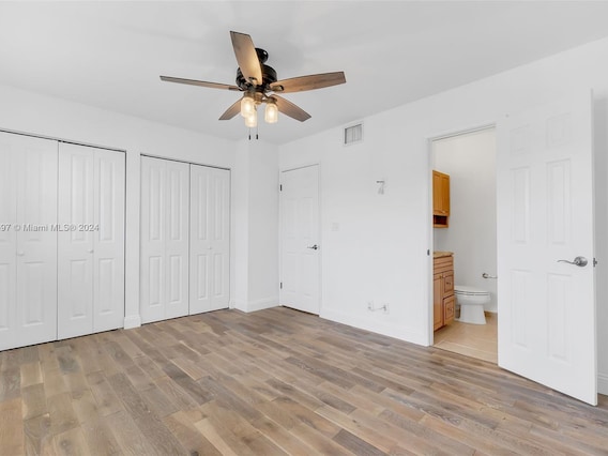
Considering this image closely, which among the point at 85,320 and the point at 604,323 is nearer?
the point at 604,323

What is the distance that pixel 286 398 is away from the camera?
2.10 meters

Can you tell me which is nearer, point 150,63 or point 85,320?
point 150,63

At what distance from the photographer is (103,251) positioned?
3.47m

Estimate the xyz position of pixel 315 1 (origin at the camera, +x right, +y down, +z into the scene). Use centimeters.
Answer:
(7, -138, 180)

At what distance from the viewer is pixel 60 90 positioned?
9.76ft

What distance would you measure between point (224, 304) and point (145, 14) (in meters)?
3.68

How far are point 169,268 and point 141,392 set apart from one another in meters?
2.05

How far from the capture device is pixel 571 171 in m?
2.15

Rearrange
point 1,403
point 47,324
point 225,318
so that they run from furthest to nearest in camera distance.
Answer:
point 225,318, point 47,324, point 1,403

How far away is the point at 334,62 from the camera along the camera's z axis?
244 centimetres

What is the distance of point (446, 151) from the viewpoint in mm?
4876

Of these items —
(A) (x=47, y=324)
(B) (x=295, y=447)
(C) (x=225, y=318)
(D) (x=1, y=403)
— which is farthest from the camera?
(C) (x=225, y=318)

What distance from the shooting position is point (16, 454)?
5.12 ft

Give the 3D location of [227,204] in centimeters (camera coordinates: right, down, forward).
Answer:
(-119, -35, 459)

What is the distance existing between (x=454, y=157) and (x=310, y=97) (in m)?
2.95

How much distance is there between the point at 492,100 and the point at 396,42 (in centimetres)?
115

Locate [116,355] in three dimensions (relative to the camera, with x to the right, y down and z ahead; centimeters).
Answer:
(-179, 122, 281)

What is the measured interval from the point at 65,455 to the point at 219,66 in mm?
2765

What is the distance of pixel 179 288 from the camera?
409 centimetres

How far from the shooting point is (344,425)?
1804 millimetres

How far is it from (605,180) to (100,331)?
5025 mm

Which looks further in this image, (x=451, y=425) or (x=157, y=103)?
(x=157, y=103)
